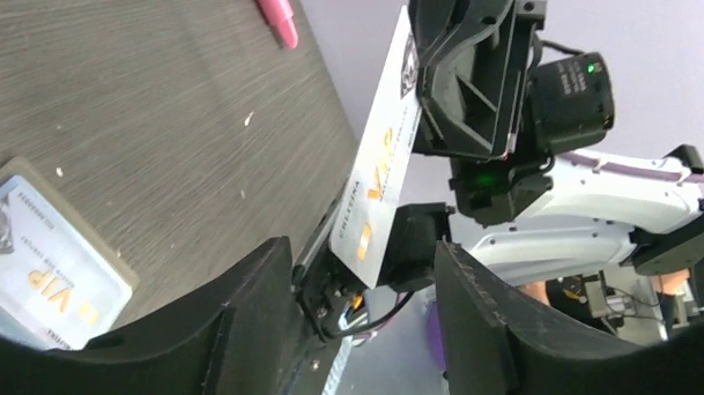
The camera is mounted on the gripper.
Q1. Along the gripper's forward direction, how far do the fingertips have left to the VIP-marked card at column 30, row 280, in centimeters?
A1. Something like 4 centimeters.

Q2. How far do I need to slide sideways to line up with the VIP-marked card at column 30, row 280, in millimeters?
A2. About 170 millimeters to the left, I think.

